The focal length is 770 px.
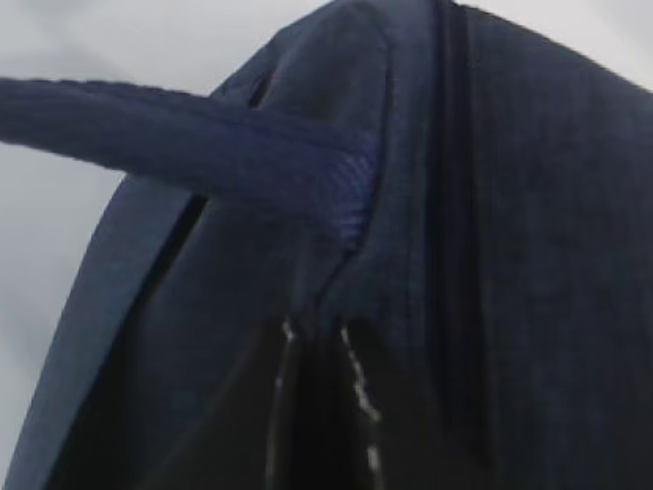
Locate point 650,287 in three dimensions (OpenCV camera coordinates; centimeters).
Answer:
(5.1, 0.6, 12.5)

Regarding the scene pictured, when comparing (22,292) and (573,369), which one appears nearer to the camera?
(573,369)

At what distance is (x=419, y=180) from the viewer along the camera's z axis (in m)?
0.14

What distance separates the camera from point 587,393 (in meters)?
0.12

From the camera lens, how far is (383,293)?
0.407 ft

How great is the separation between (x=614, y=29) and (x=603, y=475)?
1.062 ft

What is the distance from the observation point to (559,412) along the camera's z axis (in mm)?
116

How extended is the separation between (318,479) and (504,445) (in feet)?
0.10

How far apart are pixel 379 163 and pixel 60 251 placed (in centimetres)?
19.9

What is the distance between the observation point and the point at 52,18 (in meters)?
0.35

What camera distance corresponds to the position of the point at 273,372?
4.20 inches

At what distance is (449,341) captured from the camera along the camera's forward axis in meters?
0.12

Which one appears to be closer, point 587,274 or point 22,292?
point 587,274

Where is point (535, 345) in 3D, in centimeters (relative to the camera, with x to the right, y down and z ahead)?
(3.2, 1.5, 12.1)

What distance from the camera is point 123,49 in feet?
1.15

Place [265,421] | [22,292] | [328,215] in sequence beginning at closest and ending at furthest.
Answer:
[265,421] → [328,215] → [22,292]

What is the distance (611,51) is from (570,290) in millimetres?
290

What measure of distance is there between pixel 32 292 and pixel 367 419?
229 millimetres

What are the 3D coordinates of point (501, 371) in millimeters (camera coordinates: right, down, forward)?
(26, 19, 119)

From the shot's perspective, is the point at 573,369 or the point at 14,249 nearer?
the point at 573,369

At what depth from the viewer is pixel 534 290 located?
4.98 inches

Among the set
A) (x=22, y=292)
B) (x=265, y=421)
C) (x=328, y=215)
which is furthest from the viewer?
(x=22, y=292)
